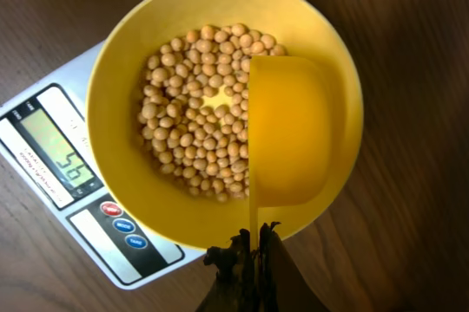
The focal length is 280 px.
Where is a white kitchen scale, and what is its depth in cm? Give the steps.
Location: (35, 128)
Endpoints: (39, 81), (140, 286)
Size in pixels = √((140 − 39)² + (286 − 81)²) = 229 px
Real size ≈ 15.5 cm
Depth = focal length × real size / size in pixels = 280 × 15.5 / 229 = 19.0 cm
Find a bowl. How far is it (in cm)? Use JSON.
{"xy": [194, 221], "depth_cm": 14.8}
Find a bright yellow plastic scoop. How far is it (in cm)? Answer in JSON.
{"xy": [289, 122], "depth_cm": 9.4}
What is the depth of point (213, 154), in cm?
15.9
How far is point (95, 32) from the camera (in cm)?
18.0
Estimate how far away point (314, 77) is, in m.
0.101
